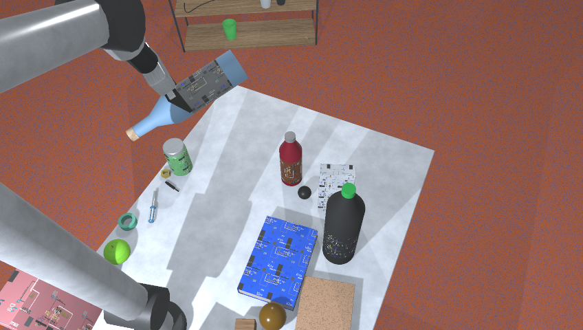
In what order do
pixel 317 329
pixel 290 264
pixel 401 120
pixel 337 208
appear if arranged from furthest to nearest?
1. pixel 401 120
2. pixel 290 264
3. pixel 317 329
4. pixel 337 208

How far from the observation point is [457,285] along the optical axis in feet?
5.904

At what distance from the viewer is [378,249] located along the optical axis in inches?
44.34

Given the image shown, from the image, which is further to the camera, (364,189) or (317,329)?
(364,189)

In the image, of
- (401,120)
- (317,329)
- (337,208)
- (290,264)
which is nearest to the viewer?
(337,208)

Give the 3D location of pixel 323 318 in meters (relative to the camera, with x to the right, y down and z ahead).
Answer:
(0.077, 0.371, 1.003)

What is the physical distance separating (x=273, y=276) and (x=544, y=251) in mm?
1454

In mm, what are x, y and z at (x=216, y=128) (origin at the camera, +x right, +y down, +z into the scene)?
(-252, -123, 1387)

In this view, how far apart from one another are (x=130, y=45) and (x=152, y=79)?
128 mm

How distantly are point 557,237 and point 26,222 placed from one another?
2122 millimetres

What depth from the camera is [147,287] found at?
2.800 feet

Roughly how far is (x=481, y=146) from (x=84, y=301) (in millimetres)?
2008

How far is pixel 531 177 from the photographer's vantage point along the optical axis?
2.112m

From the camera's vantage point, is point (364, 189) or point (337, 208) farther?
point (364, 189)

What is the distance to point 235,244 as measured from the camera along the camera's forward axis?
45.02 inches

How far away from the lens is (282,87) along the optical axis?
2.520 metres

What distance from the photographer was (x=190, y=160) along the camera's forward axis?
1.272 metres

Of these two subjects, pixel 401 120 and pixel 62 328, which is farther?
pixel 401 120

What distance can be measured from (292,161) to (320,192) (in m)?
0.117

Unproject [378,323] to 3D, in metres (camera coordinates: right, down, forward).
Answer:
(0.360, 0.655, 1.716)

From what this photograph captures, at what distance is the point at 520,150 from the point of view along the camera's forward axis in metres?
2.211

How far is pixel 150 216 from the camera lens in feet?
3.875

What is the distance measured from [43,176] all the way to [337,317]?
186.5cm
